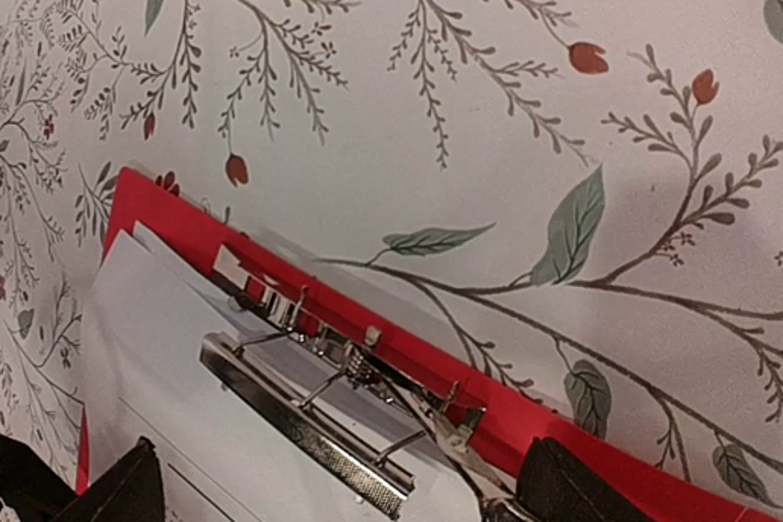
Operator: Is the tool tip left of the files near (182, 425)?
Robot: No.
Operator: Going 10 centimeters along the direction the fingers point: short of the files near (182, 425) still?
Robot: No.
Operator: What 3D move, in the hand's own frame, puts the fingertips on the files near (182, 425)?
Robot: Left by 5.5 centimeters; down by 5.1 centimeters; forward by 5.4 centimeters.
